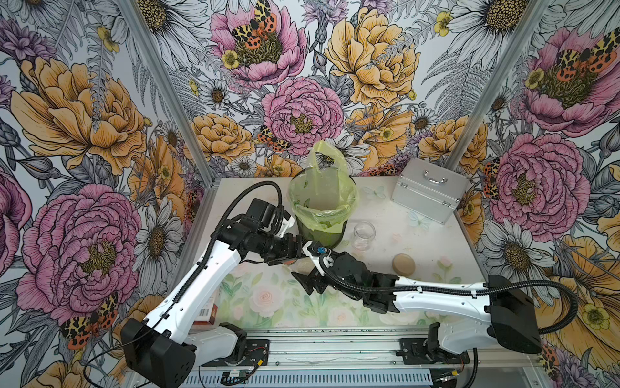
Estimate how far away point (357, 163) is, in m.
1.208
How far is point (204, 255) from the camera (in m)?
0.482
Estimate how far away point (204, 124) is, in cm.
104.5
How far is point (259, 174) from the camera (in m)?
1.265
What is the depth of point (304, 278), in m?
0.641
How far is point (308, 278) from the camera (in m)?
0.640
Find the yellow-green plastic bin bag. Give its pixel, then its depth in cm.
(324, 195), 98.7 cm
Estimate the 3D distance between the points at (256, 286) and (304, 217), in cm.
33.8
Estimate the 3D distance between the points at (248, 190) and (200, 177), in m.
0.768
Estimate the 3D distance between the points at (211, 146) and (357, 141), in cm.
67.2
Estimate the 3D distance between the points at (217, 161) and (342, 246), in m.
0.729
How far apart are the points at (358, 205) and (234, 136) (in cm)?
65.1
